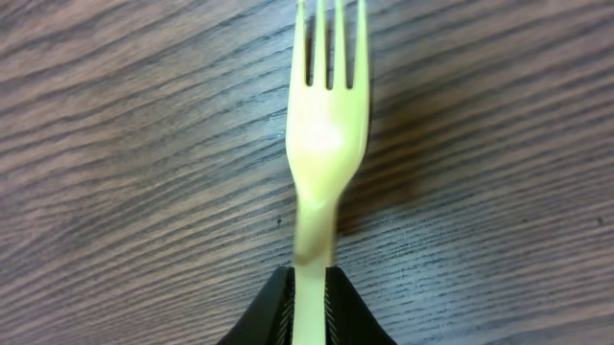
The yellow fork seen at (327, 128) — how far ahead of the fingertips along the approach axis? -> 0.9 inches
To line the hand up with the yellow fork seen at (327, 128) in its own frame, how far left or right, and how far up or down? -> right by 0.3 inches, up by 1.7 inches
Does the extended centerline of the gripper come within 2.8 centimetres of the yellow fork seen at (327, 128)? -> no
